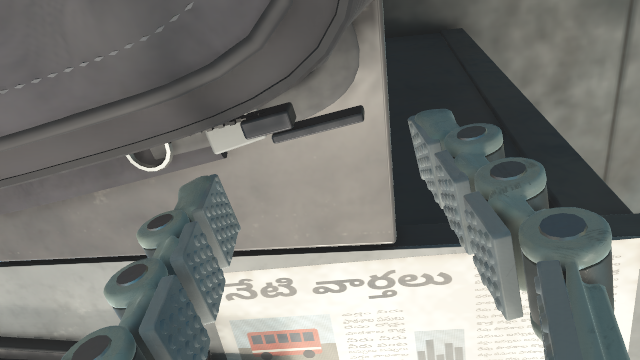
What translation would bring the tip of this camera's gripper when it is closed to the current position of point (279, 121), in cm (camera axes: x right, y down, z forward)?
(-1.5, -2.6, 2.2)

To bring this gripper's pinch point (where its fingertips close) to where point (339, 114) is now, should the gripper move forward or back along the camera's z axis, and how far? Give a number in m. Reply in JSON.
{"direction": "forward", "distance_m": 0.024}

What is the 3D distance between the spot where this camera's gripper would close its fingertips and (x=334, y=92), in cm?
12.0

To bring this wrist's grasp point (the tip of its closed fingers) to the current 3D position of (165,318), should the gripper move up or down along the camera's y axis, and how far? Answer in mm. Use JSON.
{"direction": "down", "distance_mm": 24}

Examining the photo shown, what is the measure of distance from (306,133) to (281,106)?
0.045ft

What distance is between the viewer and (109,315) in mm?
350

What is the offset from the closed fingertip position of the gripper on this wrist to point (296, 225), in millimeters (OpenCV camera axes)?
(-15, 22, 152)

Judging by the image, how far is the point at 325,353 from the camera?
0.346 meters

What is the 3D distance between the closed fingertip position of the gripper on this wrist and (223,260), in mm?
35

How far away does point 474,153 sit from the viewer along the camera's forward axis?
12.5 centimetres

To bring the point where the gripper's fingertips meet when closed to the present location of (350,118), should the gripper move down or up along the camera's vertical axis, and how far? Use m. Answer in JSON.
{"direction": "up", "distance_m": 0.027}

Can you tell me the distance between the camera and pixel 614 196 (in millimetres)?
355

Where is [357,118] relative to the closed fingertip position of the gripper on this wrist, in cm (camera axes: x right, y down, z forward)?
(1.2, -2.7, 1.9)

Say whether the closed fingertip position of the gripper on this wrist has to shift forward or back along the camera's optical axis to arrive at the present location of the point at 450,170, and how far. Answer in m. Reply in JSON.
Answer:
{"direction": "back", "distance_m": 0.030}

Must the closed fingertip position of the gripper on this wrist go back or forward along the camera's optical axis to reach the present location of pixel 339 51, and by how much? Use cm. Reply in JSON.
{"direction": "forward", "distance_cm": 9.8}

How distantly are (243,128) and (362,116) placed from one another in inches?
1.65

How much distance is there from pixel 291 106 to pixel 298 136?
12 millimetres

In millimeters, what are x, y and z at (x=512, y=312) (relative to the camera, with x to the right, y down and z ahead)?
(39, 27, 101)

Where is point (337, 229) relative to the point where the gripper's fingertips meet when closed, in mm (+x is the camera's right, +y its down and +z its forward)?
(10, 24, 150)

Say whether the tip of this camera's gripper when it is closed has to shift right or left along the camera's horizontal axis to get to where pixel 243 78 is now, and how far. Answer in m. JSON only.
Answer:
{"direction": "left", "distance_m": 0.025}
